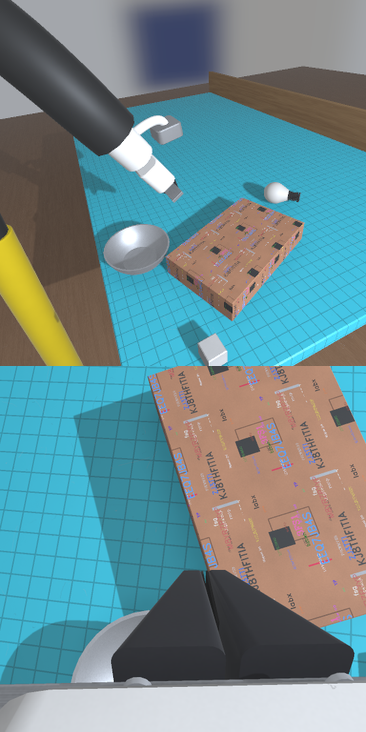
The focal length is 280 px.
- What depth does the camera see the box at (272, 480) at in m? Return JSON.
- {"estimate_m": 0.224}
- How far does the surface at (55, 376) lie from the point of view of this shot in m? Return JSON.
- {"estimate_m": 0.311}
- Compare the depth of the surface at (196, 526) and the surface at (51, 518). Which is farther? Return JSON.
- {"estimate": "surface at (51, 518)"}
- Tell me if the surface at (99, 452) is nearer to the camera than 0.2 m. Return JSON.
- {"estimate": false}
- If I'm looking through this camera, how far away is the surface at (171, 572) in m? Return JSON.
- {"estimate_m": 0.264}
- What's the depth to the surface at (113, 409) in m? Return JSON.
- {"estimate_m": 0.298}
- I'm checking: the surface at (255, 445) further than 0.5 m from the camera? Return JSON.
- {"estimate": false}
